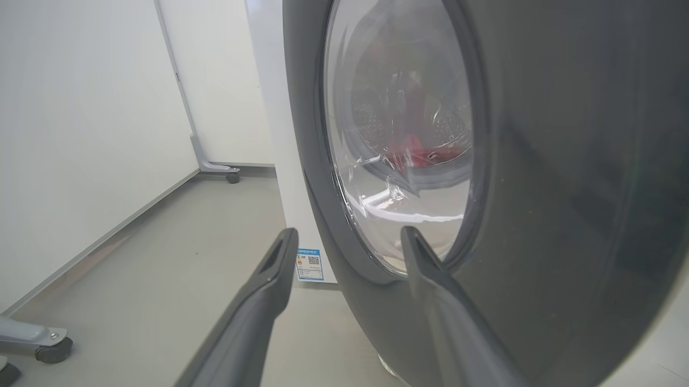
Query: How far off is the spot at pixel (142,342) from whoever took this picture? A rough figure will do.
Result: approx. 44 centimeters
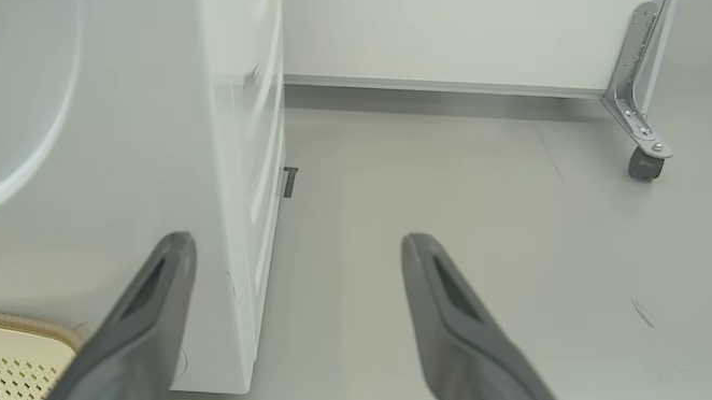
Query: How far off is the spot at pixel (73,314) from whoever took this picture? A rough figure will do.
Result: approx. 39 centimeters
